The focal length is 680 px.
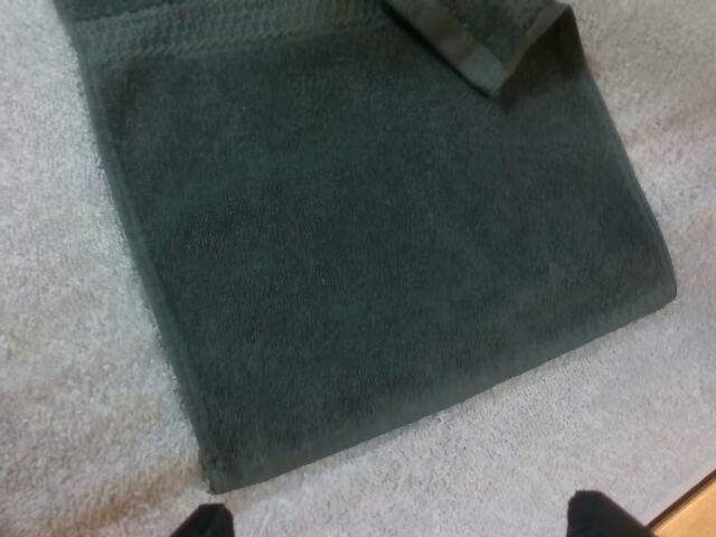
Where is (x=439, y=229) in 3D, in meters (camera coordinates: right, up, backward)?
(0.038, 0.029, -0.389)

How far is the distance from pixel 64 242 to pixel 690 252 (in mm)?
377

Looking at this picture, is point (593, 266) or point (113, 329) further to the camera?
point (593, 266)

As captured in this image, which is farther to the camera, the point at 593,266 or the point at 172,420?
the point at 593,266

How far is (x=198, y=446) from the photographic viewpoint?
33.1 centimetres

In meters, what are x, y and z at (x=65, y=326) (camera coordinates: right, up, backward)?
(-0.145, -0.021, -0.323)

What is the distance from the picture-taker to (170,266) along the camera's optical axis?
33.9 centimetres

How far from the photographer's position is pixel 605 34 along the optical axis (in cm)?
46.0

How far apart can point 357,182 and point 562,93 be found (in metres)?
0.156

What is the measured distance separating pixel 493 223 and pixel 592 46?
0.495 ft

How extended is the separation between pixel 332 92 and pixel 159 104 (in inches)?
3.71

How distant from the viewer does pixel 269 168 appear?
0.364m

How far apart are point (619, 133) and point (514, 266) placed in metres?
0.127

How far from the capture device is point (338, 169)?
0.377 metres

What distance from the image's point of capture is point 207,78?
365mm

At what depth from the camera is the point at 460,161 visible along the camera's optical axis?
0.402 m

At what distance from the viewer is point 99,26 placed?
13.92 inches

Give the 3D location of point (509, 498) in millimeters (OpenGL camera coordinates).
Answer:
(75, -120, -378)

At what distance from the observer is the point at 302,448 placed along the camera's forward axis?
343 millimetres

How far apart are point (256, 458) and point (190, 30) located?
226 mm
